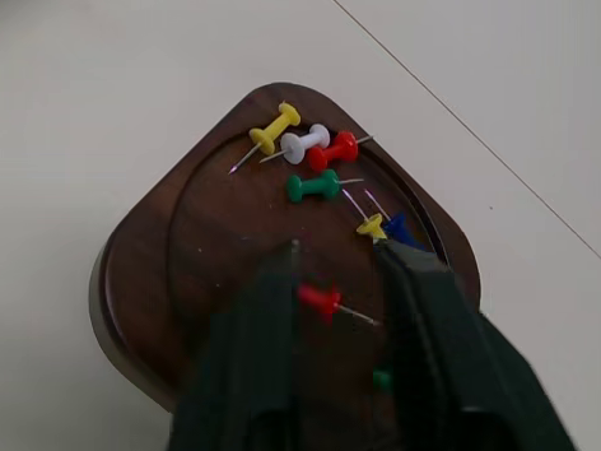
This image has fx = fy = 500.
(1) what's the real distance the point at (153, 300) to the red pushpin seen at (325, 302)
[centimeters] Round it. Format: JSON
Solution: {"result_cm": 5}
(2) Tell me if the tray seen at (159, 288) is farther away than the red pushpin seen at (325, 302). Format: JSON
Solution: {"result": false}
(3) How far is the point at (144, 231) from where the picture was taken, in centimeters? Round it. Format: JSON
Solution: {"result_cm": 12}
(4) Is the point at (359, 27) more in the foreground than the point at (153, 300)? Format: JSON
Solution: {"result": false}
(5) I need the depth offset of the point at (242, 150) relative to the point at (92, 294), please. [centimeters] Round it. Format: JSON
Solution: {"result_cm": 3}
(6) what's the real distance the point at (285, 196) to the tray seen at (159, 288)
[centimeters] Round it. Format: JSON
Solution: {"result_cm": 5}
